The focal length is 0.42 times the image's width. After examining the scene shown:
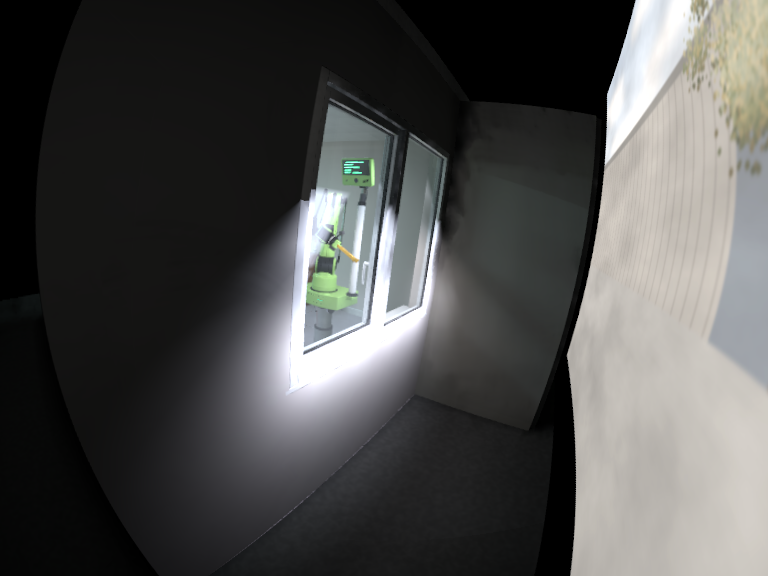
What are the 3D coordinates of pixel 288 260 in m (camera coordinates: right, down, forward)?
(-0.336, -0.097, 1.097)

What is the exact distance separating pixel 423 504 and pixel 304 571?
2.679 ft

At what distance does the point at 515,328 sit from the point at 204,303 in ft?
7.19

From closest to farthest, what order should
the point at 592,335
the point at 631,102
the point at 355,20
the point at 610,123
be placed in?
the point at 355,20 < the point at 631,102 < the point at 592,335 < the point at 610,123

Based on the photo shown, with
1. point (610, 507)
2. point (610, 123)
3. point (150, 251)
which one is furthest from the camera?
point (610, 123)

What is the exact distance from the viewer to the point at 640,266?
1.85 meters

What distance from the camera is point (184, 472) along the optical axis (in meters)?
0.81

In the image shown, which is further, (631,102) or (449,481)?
(631,102)

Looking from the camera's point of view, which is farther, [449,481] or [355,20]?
[449,481]

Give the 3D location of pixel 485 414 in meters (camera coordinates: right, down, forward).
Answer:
(0.884, 1.101, 2.564)

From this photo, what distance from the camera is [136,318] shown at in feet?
2.08

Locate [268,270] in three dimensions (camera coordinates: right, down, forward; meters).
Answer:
(-0.383, -0.058, 1.022)

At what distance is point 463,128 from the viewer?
230.7 centimetres

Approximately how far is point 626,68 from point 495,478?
418.8 centimetres

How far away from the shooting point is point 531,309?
7.475ft

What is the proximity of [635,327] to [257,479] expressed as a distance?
2.41 metres

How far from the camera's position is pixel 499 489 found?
174.5cm

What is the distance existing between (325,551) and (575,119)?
316.3 centimetres

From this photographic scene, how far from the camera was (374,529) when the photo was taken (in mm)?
1399

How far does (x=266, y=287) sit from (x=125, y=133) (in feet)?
2.17

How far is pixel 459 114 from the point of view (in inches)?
90.53

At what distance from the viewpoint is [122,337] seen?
0.60 m

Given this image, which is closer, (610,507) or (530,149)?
(610,507)
